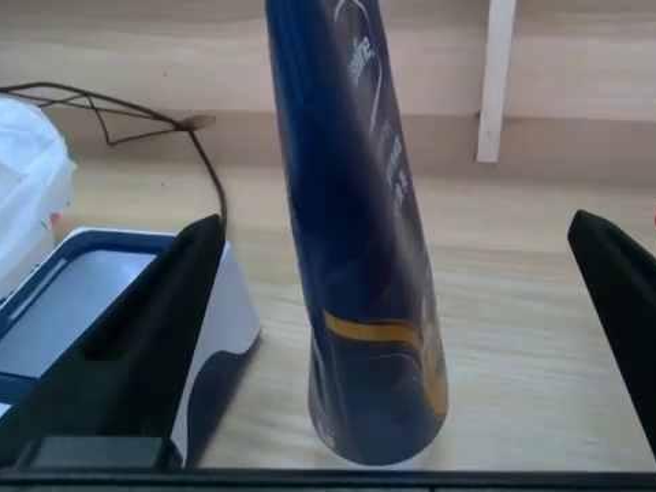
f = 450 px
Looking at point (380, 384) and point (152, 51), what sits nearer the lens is point (380, 384).
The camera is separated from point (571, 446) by 18 centimeters.
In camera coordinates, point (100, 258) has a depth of 23 centimeters.
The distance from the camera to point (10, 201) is 28 centimeters.
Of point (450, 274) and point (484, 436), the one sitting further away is point (450, 274).
